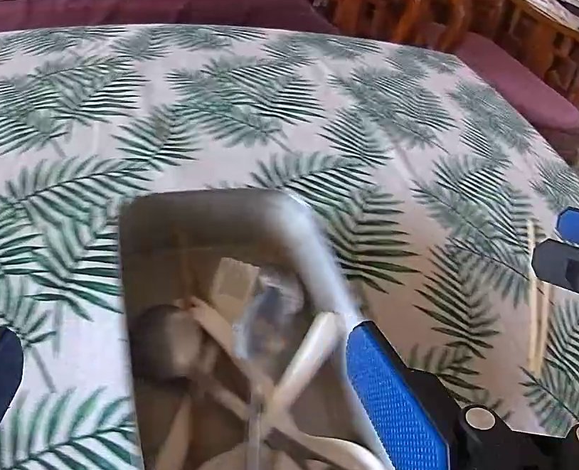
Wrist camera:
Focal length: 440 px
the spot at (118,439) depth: 8 in.
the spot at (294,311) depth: 11 in.
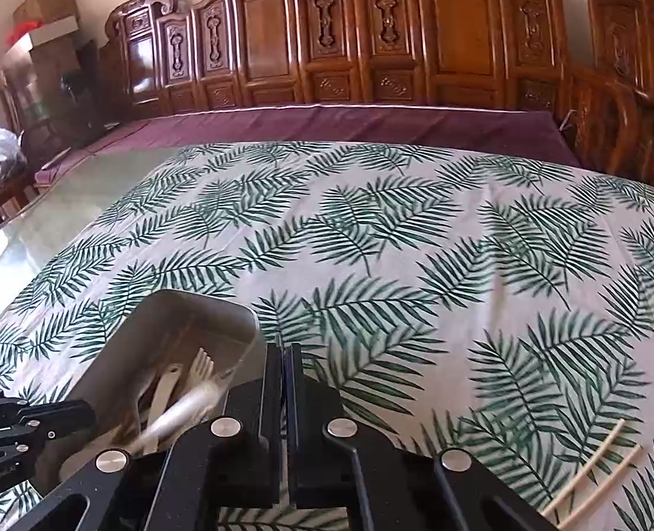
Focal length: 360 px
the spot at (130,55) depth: 55 in.
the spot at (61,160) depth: 50 in.
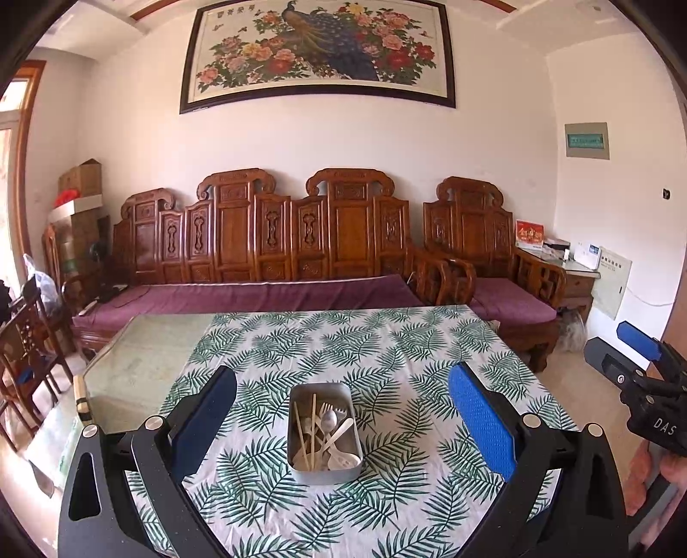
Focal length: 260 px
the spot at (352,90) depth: 50 in.
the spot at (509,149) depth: 56 in.
